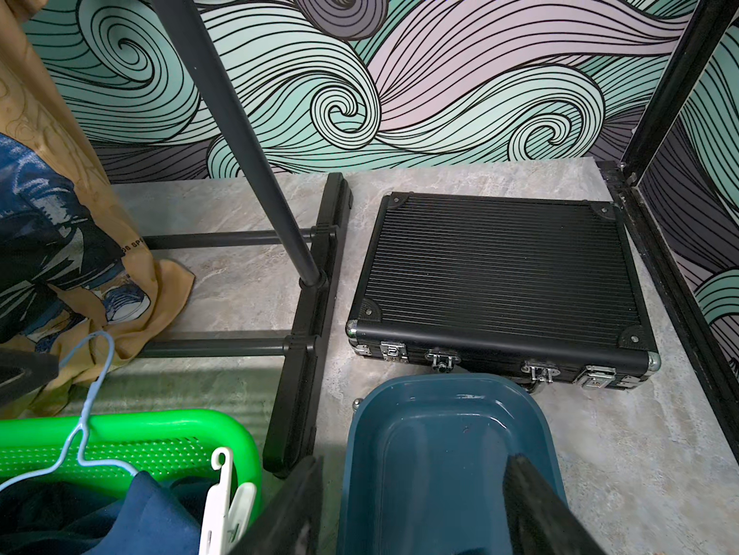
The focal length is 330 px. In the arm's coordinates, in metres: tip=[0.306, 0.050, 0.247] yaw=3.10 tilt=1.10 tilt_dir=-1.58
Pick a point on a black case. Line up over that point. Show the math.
Black case: pixel (501, 281)
Where the gripper would land: (421, 521)
Offset right in the picture ≈ 0.089 m
Offset up in the picture ≈ 0.196 m
Picture right, in the arm's axes = (cos(yaw), sin(yaw)) = (cos(3.10), sin(3.10)) = (-0.999, 0.042)
Picture up, in the arm's axes = (-sin(yaw), cos(yaw)) = (-0.042, -0.999)
Move = offset right × picture right + offset up × picture up = 0.089 × (-0.999, 0.042) + 0.196 × (-0.042, -0.999) = (-0.097, -0.192) m
New position = tip + move = (0.306, 0.050) + (-0.097, -0.192) = (0.209, -0.142) m
Distance to move = √((-0.097)² + (-0.192)²) = 0.215 m
Lined up before the move (within 0.02 m)? 0.215 ≥ 0.02, so no
